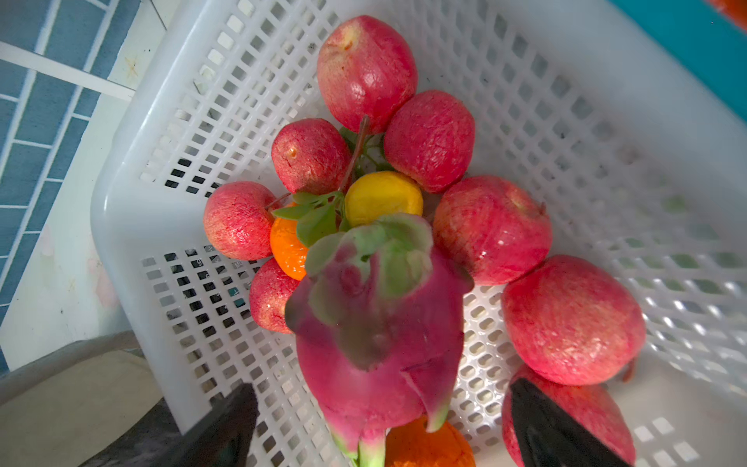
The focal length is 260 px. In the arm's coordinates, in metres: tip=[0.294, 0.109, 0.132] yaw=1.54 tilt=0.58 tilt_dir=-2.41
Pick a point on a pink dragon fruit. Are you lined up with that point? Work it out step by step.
Pink dragon fruit: pixel (376, 347)
Spot straight below the gripper: (384, 384)
Offset right in the picture: about -0.001 m
Offset up in the picture: about 0.015 m
Picture right, in the arm's axes = (cos(yaw), sin(yaw)) = (cos(1.54), sin(1.54)) = (0.031, 1.000)
Picture up, in the arm's axes = (-sin(yaw), cos(yaw)) = (-1.000, 0.031)
Move = offset right * picture right + offset up * picture up = -0.001 * (0.031, 1.000) + 0.015 * (-1.000, 0.031) = (-0.015, -0.001) m
New position = tip + move = (0.294, 0.109) + (-0.015, -0.001) = (0.279, 0.108) m
Distance to move = sqrt((-0.015)^2 + (-0.001)^2) = 0.015 m
Lined up (within 0.02 m)? 0.015 < 0.02, so yes
